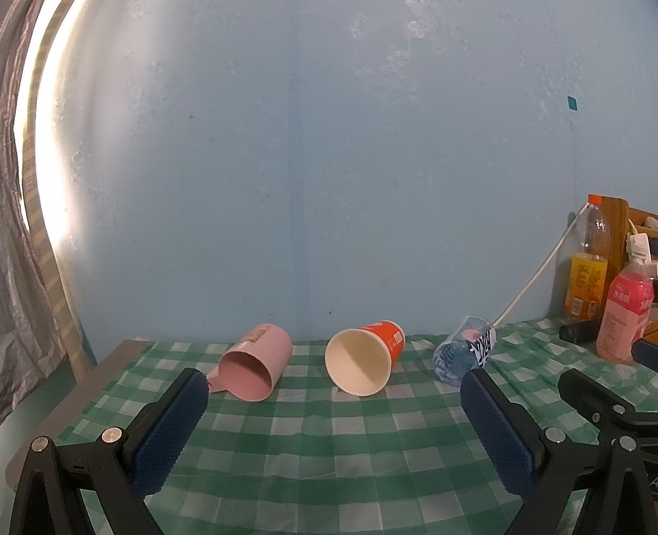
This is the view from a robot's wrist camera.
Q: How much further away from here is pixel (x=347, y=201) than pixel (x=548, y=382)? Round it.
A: about 0.14 m
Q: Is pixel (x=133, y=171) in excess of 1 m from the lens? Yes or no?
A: no
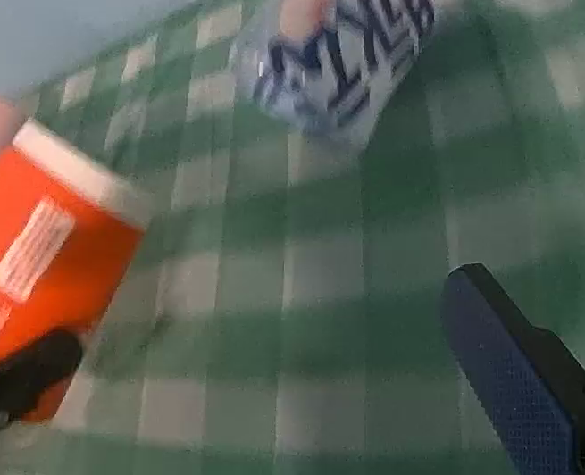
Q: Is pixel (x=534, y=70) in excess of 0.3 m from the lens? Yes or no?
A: no
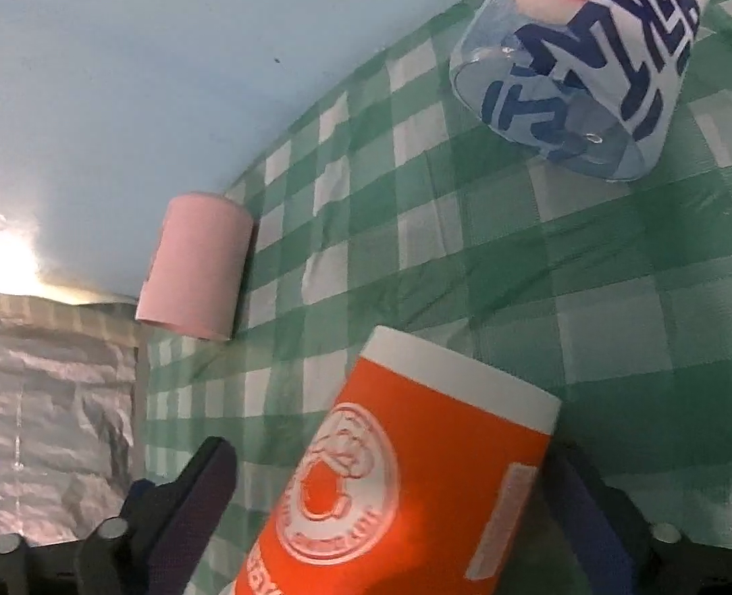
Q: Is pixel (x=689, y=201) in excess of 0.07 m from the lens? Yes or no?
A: yes
